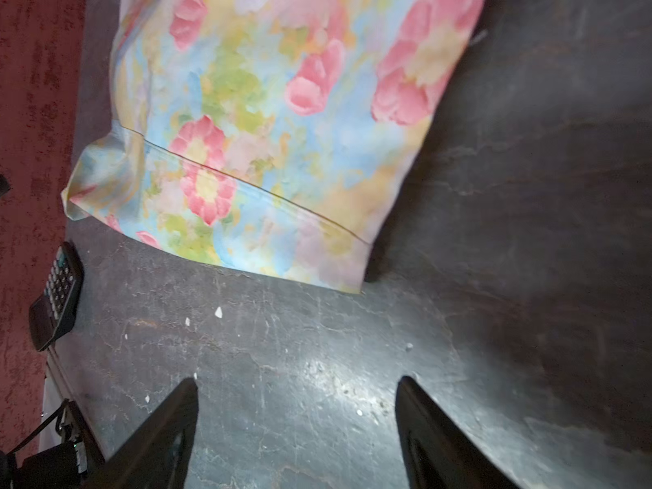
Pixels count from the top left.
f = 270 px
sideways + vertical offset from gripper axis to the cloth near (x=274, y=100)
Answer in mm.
left: 12 millimeters and up: 84 millimeters

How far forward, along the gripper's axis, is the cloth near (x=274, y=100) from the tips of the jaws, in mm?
111 millimeters

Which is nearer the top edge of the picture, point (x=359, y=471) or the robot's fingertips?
the robot's fingertips

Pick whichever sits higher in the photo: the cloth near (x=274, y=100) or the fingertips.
the cloth near (x=274, y=100)

